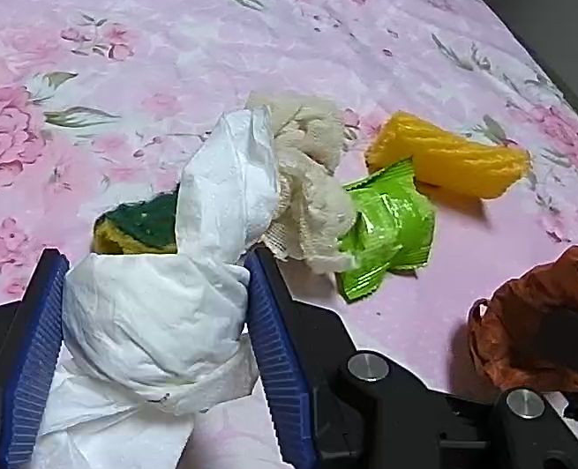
The crumpled brown paper sheet at (526, 304) is farther from the camera than the crumpled white paper tissue wad at (153, 315) by 8.5 cm.
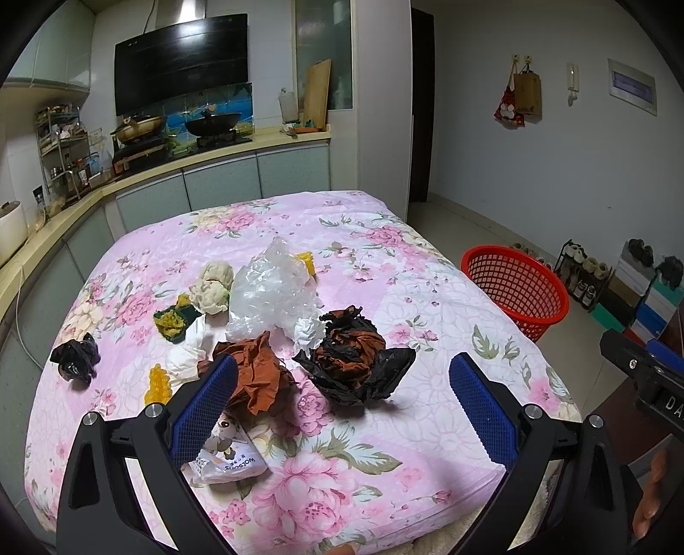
The green-yellow sponge at (173, 320) is farther from the camera than the black-and-orange crumpled bag at (355, 354) by 5.6 cm.
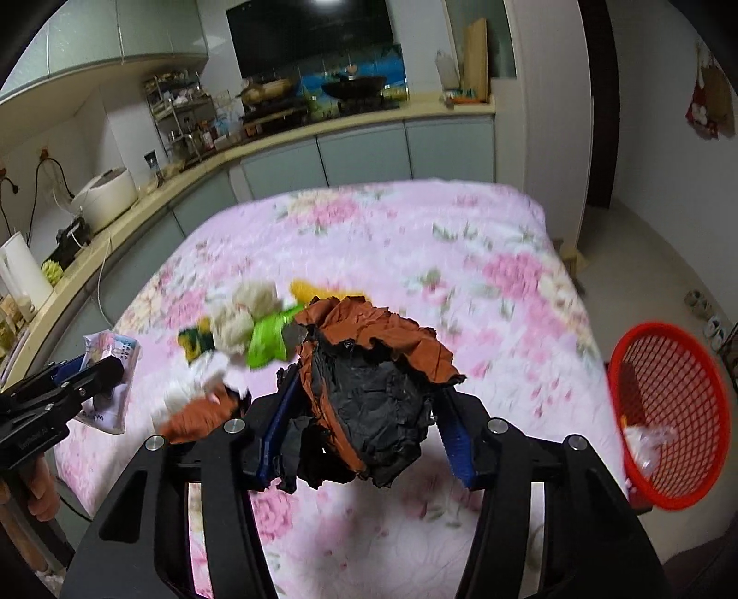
The white tissue at (199, 383) is farther from the camera than the surface at (342, 508) by 7.0 cm.
